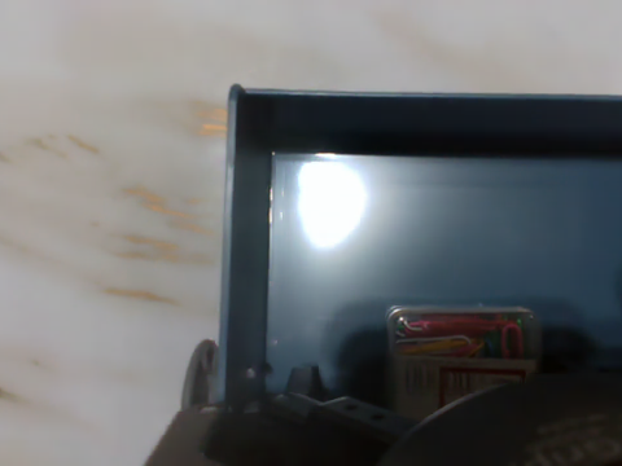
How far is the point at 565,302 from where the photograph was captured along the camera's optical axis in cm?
22.9

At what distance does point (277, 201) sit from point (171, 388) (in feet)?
0.28

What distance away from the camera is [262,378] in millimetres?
221

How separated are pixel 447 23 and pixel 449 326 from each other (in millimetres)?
122

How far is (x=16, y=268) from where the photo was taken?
0.762 feet

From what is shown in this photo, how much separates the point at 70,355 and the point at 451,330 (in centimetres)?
14.5

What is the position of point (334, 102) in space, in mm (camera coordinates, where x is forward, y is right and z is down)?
(180, 7, -40)

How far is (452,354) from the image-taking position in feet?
0.66

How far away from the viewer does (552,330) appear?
0.747 ft

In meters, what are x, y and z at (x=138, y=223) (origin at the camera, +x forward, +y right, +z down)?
(0.233, -0.068, -0.004)

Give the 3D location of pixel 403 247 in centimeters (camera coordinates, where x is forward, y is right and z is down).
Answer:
(23.2, 3.7, 0.6)

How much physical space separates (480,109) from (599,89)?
0.274 ft

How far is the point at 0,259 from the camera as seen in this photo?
233 mm

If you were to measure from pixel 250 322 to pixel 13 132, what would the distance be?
12.7 cm

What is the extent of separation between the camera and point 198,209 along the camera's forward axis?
233 mm

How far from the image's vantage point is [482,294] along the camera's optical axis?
0.754 ft

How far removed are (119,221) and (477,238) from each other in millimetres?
141

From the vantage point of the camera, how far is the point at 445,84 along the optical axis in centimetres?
23.6
